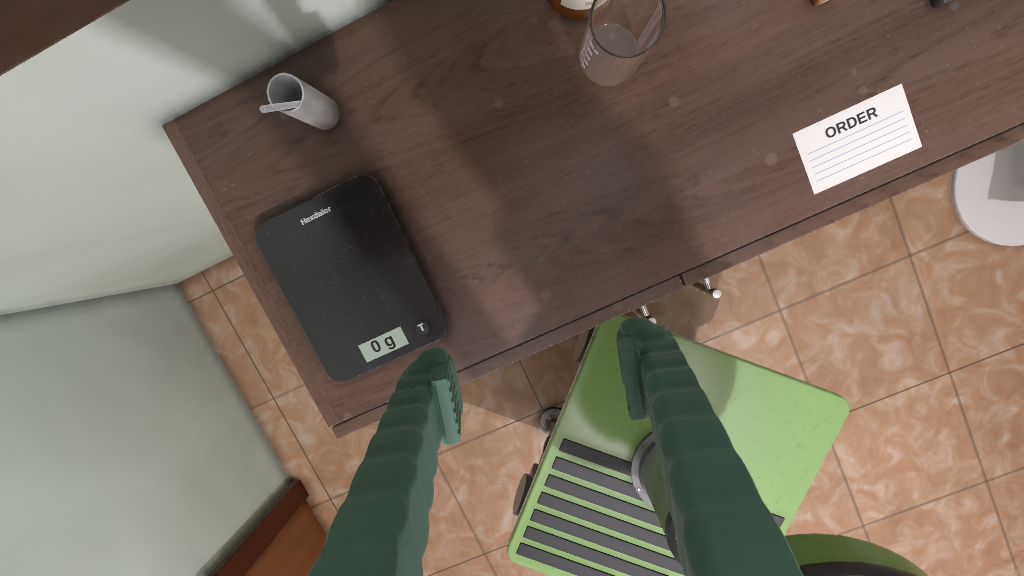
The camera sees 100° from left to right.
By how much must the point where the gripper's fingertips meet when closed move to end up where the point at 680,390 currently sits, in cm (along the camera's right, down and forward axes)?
(4.3, -1.0, -8.3)

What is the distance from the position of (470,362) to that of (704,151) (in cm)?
38.3

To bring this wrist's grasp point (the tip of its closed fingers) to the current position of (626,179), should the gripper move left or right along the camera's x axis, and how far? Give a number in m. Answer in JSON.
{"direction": "right", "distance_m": 0.123}

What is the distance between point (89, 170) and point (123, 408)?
32.00 inches

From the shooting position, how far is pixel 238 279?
1.382 metres

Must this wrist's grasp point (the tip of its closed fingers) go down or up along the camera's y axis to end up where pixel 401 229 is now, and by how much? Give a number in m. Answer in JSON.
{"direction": "up", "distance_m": 0.115}

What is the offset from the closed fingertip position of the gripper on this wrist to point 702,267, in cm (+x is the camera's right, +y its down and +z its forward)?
(22.0, -7.0, 30.2)

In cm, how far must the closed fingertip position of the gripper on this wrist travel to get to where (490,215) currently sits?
33.1

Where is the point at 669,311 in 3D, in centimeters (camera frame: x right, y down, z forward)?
(49.0, 7.3, 134.5)

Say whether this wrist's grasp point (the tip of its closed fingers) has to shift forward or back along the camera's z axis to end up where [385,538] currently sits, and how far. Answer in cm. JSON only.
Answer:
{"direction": "back", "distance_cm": 12.9}

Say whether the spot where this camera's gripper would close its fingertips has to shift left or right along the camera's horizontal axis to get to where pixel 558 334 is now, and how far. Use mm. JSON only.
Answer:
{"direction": "right", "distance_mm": 45}

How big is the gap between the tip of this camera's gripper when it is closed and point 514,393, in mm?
1214

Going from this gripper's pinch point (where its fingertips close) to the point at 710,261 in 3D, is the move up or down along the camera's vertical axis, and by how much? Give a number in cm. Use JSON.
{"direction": "up", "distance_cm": 7.7}

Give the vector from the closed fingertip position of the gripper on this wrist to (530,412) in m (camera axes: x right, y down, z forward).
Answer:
(0.047, 0.362, 1.185)

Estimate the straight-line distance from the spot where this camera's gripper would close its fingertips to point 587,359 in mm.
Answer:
639

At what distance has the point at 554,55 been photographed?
0.499 metres

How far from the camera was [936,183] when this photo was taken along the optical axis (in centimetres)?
125.7

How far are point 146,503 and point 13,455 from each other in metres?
0.283

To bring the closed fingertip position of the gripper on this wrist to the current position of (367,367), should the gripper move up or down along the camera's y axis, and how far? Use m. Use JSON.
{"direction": "down", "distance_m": 0.056}

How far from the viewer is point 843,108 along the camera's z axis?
1.626 feet
